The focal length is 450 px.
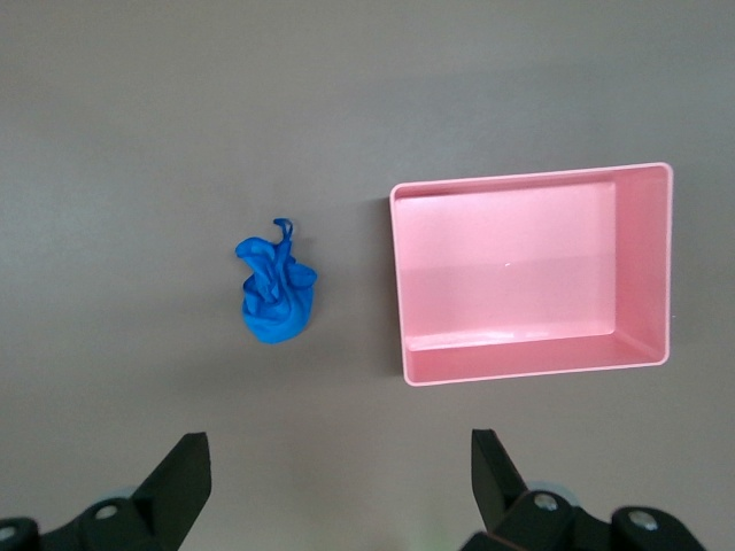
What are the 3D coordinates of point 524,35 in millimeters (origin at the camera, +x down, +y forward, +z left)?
(-309, 561, -196)

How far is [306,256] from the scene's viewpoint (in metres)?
0.61

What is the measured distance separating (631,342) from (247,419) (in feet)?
1.78

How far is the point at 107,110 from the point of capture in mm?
577

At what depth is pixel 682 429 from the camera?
64.7cm

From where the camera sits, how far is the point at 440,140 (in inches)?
22.92

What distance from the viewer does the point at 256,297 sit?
57.7 cm

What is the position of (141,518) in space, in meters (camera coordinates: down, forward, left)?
(0.058, 0.106, 0.055)

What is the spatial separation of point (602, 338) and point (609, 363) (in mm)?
79

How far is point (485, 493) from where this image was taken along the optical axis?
0.433 feet

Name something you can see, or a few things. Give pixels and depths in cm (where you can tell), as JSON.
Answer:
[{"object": "pink bin", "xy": [408, 288]}, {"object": "blue trash", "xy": [277, 293], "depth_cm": 56.8}]

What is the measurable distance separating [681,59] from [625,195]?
0.19m

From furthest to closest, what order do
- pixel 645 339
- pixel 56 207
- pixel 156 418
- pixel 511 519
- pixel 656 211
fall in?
pixel 156 418 > pixel 56 207 > pixel 645 339 > pixel 656 211 > pixel 511 519

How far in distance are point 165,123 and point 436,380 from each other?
481 millimetres

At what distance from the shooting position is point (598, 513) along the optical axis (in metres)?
0.67

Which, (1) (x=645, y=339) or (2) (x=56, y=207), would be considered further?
(2) (x=56, y=207)

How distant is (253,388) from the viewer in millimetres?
640

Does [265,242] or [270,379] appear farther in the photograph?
[270,379]
